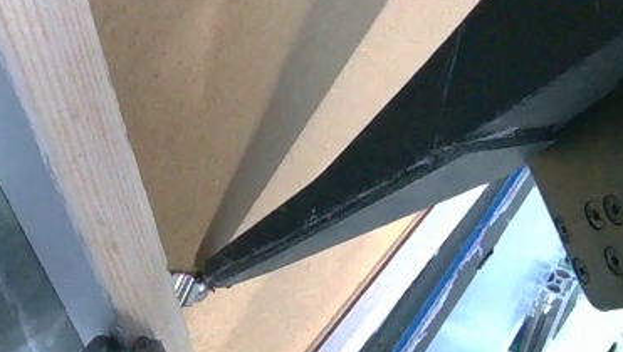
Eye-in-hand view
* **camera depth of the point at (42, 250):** 13 cm
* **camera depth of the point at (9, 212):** 12 cm
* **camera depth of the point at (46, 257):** 13 cm
